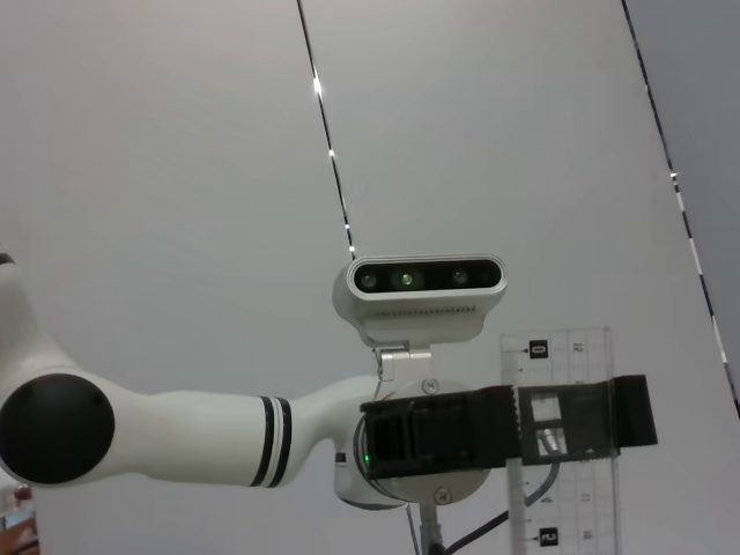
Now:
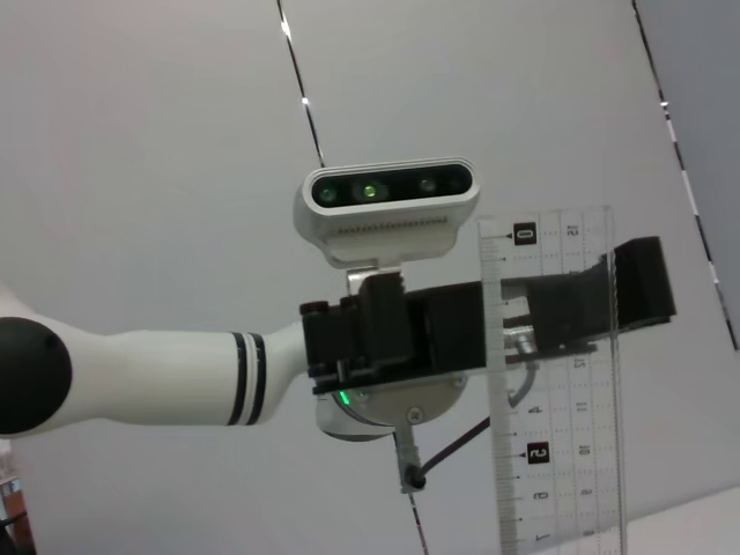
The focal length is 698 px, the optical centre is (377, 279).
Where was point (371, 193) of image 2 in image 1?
[408, 281]
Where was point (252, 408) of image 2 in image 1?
[275, 471]
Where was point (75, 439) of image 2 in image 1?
[94, 489]
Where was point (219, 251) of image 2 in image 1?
[245, 311]
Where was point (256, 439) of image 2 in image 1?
[268, 499]
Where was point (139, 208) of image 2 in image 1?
[172, 267]
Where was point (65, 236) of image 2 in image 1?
[100, 290]
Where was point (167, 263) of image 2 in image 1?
[195, 320]
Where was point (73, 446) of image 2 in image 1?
[91, 496]
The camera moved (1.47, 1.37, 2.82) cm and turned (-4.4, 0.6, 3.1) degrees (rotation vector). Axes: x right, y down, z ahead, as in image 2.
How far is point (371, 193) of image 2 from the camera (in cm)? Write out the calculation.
Same point in image 1: (408, 281)
Lens distortion: small
With the camera's turn undone = (408, 281) rotated by (4.4, -0.6, -3.1) degrees = (399, 226)
Disparity in y = 226 - 193 = 33 px
Pixels from centre = 226 - 279 = -53 px
Depth = (focal length · move down - pixels from centre · move ahead) / disparity = (698 · 1.37 - (-53) · 2.82) / 33 = (956.26 - (-149.46)) / 33 = 1105.72 / 33 = 33.5 cm
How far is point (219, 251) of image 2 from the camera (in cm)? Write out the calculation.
Same point in image 1: (245, 311)
Lens distortion: small
With the camera's turn undone = (245, 311) rotated by (4.4, -0.6, -3.1) degrees = (238, 265)
Disparity in x = 238 - 219 = 19 px
Pixels from centre = 238 - 377 = -139 px
Depth = (focal length · move right - pixels from centre · move ahead) / disparity = (698 · 1.47 - (-139) · 2.82) / 19 = (1026.06 - (-391.98)) / 19 = 1418.04 / 19 = 74.6 cm
